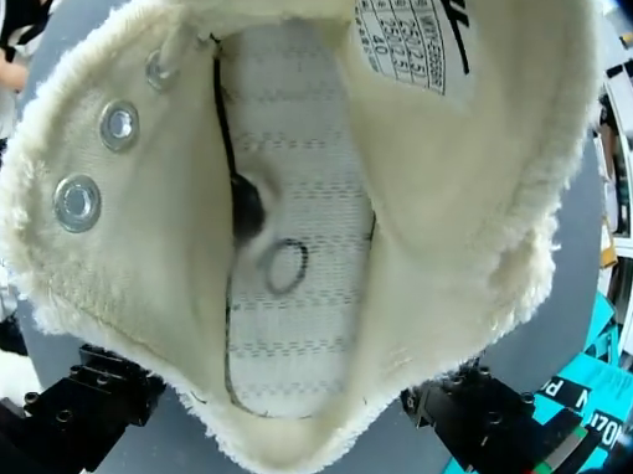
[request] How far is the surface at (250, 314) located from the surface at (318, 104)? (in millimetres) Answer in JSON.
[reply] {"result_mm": 108}
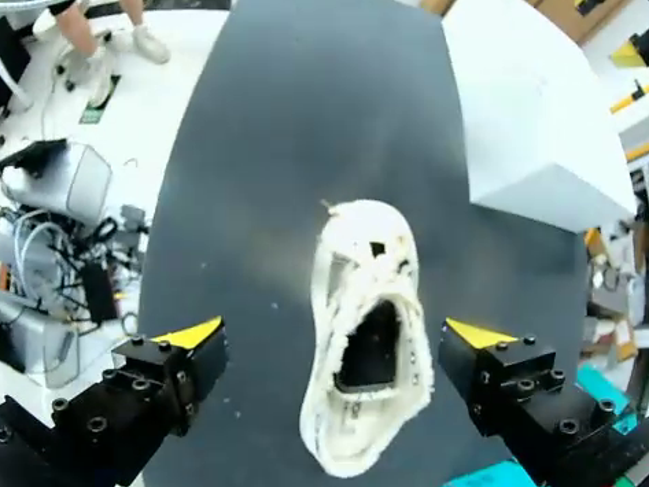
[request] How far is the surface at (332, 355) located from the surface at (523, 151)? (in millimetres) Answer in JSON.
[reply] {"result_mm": 275}
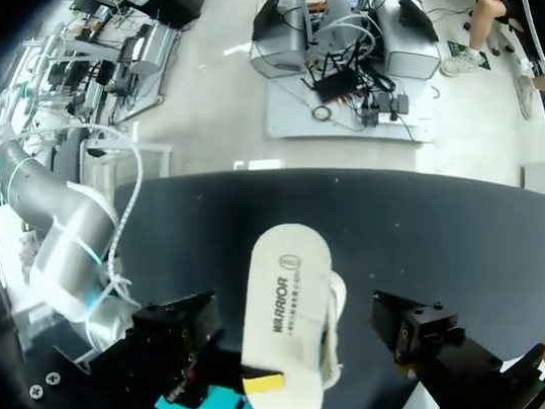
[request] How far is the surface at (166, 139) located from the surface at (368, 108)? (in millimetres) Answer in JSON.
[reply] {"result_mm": 1344}
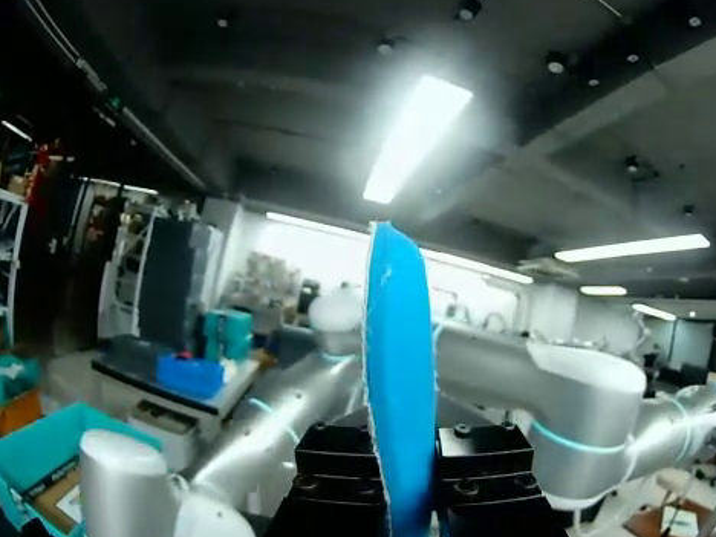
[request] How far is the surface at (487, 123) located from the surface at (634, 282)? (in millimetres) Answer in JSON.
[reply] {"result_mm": 4812}
